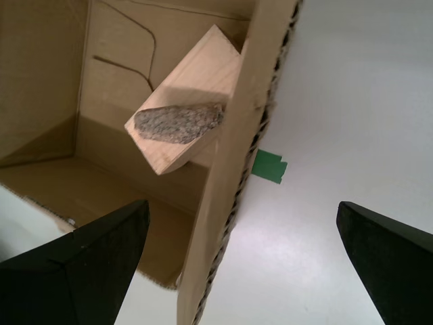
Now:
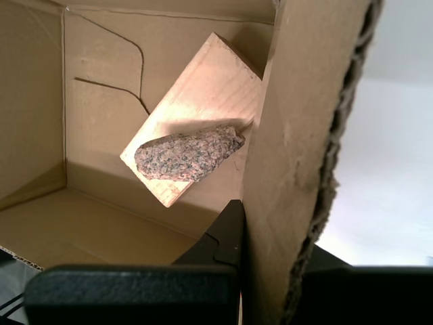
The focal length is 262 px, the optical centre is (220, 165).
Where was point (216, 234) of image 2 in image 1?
on the gripper
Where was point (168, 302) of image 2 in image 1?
on the gripper
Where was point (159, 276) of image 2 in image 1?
on the gripper
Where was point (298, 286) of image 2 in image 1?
on the gripper
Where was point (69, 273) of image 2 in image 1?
on the gripper
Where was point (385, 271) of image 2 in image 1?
on the gripper
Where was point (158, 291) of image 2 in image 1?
on the gripper
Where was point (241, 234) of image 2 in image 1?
on the gripper
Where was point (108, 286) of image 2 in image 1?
on the gripper
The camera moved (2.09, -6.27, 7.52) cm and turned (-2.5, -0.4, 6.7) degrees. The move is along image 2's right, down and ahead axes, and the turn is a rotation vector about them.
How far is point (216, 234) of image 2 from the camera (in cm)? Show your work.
In image 1: it moves with the camera, so can't triangulate
Estimated depth ≈ 7.2 cm
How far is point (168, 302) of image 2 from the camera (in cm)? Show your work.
In image 1: it moves with the camera, so can't triangulate
Estimated depth ≈ 3.5 cm
